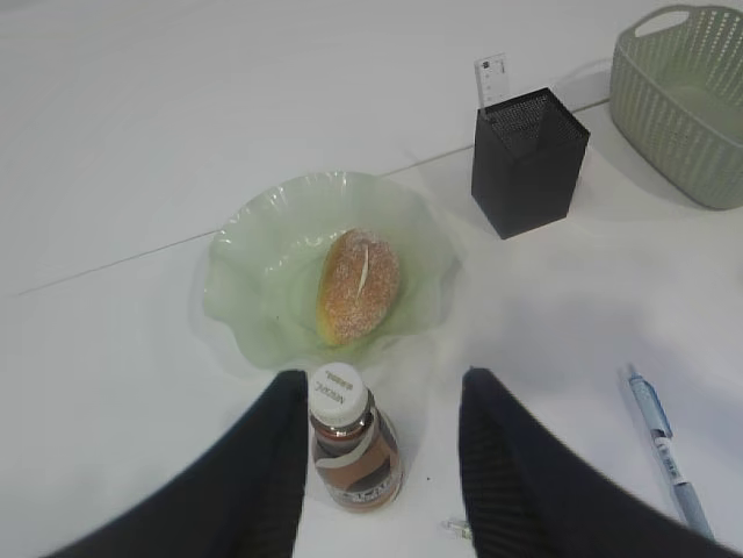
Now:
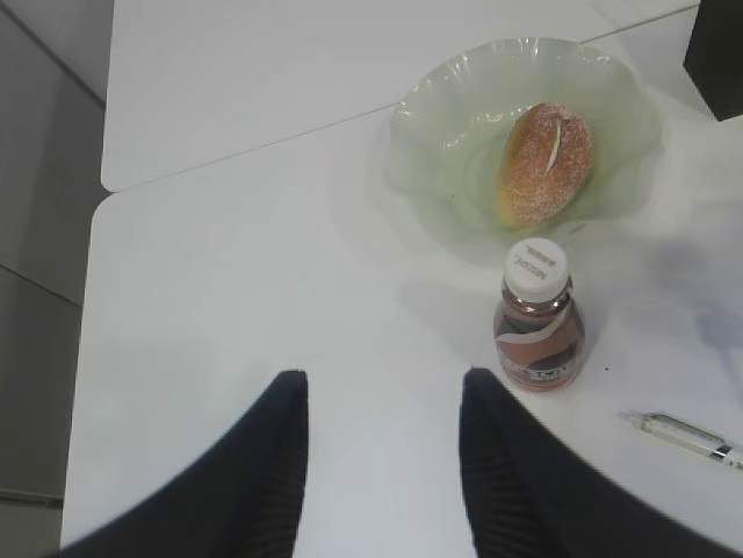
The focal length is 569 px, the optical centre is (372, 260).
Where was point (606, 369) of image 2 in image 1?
[427, 479]
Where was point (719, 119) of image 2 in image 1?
[502, 238]
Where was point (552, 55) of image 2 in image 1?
[358, 186]
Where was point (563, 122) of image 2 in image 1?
[370, 246]
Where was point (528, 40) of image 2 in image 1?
[337, 173]
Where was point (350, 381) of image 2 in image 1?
hidden
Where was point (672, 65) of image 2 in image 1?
[462, 193]
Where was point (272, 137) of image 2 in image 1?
[87, 267]
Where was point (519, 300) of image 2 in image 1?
[325, 425]
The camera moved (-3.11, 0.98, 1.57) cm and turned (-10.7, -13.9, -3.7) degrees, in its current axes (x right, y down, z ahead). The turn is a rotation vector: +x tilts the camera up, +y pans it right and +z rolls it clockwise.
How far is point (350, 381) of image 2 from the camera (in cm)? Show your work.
Same point in image 1: hidden, so can't triangulate
Depth ~ 46.7 cm
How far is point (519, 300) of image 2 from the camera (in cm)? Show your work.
Same point in image 1: (325, 425)
Lens distortion: small
Without the rotation = (325, 425) rotated by (10.7, 13.9, 3.7) degrees = (457, 316)
Shift in x = 457 - 519 = -62 px
Pixels from centre = 457 - 372 = 85 px
Depth = (focal length * move right - pixels from centre * move ahead) / shift = (569 * (-3.11) - 85 * 1.57) / (-62) = (-1769.59 - 133.45) / (-62) = -1903.04 / (-62) = 30.7 cm
